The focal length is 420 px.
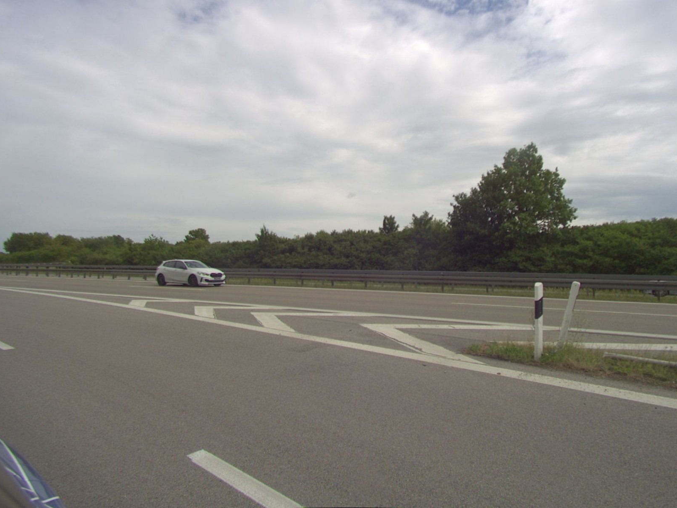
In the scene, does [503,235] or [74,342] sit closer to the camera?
[74,342]

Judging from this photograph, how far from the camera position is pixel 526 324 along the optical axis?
910 centimetres

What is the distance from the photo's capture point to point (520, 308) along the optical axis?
39.9 ft

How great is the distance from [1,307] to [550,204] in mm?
40679

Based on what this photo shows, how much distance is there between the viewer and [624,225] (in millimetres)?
32826

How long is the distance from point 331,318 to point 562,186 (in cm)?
3429

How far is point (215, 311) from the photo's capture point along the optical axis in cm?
1197

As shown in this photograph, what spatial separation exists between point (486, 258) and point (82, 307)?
31249mm

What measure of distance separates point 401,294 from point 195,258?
43927 mm

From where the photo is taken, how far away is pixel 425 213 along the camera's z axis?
43.9 m

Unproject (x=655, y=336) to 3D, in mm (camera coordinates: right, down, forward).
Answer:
(5756, 1451, 7491)

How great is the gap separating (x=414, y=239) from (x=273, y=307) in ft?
102

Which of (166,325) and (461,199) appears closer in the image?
(166,325)

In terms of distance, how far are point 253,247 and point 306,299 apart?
128 feet

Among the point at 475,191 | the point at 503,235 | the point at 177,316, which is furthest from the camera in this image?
the point at 475,191

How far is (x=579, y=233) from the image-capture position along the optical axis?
35986mm

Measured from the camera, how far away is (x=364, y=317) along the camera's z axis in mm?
10353

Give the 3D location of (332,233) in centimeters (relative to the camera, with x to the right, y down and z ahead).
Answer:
(-69, -231, 5054)

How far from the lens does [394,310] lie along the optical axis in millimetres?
11678

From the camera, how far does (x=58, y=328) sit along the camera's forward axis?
937 centimetres

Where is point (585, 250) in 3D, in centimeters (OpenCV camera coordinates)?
(1968, -25, 3301)

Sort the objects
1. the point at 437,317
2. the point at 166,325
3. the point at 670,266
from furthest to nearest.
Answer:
the point at 670,266
the point at 437,317
the point at 166,325

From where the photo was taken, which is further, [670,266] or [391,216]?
[391,216]
